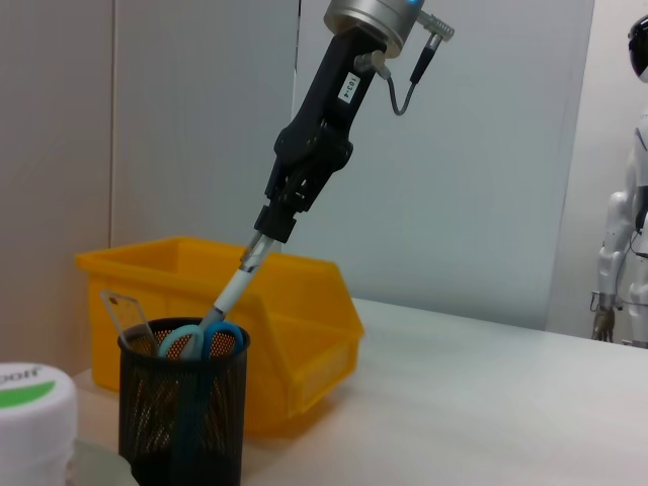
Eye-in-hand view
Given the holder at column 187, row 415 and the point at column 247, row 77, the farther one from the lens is the point at column 247, row 77.
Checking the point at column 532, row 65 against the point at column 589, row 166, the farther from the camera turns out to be the point at column 589, row 166.
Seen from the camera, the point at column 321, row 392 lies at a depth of 51 cm.
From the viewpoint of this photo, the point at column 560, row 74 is 81 cm away.
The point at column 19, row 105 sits 48 cm from the camera.
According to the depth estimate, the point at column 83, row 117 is 54 cm from the camera.
